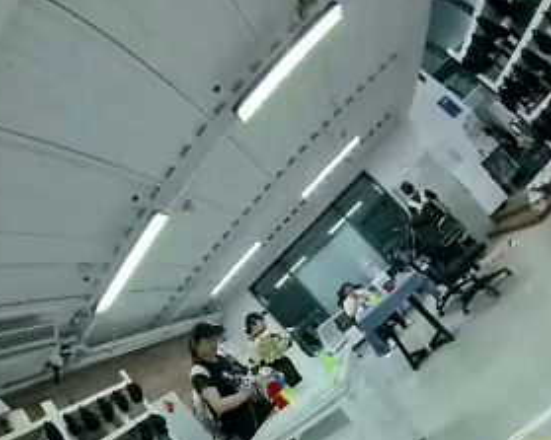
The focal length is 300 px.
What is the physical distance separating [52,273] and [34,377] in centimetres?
134.8

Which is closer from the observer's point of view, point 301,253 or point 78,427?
point 78,427

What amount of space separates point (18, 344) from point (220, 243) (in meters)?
3.186

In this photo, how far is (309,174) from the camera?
4907mm

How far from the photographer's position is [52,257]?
7.310 feet

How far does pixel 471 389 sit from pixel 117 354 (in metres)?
3.938

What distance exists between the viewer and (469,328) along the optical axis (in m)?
2.492

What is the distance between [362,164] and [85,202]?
4.578 metres

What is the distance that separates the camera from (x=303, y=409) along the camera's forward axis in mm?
1110

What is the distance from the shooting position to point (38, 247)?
2.045 meters

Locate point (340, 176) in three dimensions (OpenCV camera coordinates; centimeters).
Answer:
(110.4, -75.9, 536.3)

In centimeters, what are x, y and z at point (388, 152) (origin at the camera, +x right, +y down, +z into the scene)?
(198.3, -125.2, 554.2)

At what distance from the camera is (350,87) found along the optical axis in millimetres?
4281

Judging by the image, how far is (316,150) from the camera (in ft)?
15.784

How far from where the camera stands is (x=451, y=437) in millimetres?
1309

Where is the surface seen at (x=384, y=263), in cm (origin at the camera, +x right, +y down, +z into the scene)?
(177.2, 63.1, 483.8)

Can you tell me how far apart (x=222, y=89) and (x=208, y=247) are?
2.479 metres

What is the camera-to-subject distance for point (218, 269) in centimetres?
466.9

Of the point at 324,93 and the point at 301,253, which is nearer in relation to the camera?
the point at 324,93

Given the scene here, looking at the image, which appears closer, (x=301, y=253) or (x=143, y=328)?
(x=143, y=328)

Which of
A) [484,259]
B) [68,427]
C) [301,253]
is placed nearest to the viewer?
[68,427]

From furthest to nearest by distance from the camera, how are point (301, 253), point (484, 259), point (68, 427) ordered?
point (301, 253) > point (484, 259) > point (68, 427)

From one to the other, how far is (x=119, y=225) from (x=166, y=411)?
2098 mm
